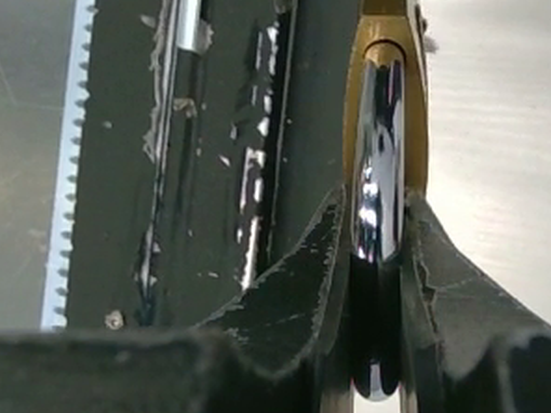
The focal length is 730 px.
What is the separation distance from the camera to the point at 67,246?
1.447 ft

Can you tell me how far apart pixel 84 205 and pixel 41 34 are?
0.339 feet

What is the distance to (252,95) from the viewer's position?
0.391m

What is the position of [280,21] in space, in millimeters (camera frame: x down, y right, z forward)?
(-98, 2, 382)

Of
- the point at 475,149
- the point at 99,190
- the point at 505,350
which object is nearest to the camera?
the point at 505,350

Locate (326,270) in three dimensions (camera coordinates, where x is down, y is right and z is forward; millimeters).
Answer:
(8, 7, 100)

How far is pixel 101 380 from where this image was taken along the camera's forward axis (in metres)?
0.036

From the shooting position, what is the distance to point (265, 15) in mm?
384

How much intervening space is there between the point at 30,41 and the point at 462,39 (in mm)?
253

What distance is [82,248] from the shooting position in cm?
43.7

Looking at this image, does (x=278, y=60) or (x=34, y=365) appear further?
(x=278, y=60)

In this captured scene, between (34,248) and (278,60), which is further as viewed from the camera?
(34,248)

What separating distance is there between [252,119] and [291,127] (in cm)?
2.1

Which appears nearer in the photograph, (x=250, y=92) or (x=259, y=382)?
(x=259, y=382)

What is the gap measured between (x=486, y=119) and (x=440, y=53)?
0.041m

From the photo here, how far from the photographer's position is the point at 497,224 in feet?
1.136

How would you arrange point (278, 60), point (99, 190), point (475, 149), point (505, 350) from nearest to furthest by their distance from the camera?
point (505, 350), point (475, 149), point (278, 60), point (99, 190)

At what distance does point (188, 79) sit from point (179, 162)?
0.151 feet

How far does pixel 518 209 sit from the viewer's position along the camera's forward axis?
34.2 cm

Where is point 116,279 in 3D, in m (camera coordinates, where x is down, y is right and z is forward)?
(0.039, -0.087, 0.429)

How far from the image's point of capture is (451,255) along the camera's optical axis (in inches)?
4.06

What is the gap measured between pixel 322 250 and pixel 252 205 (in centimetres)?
28.8

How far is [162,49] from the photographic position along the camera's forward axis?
406mm
